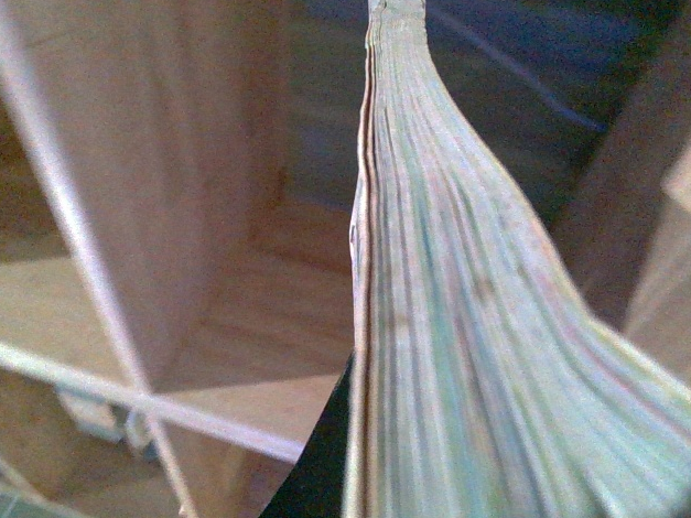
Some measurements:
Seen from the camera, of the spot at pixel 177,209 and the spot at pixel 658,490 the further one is the spot at pixel 177,209.
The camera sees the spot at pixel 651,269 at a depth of 28 centimeters.
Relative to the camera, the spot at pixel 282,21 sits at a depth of 43 centimeters.
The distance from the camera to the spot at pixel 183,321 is 37 centimeters.
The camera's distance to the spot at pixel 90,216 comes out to 23 centimeters.
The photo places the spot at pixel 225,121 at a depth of 36 centimeters.
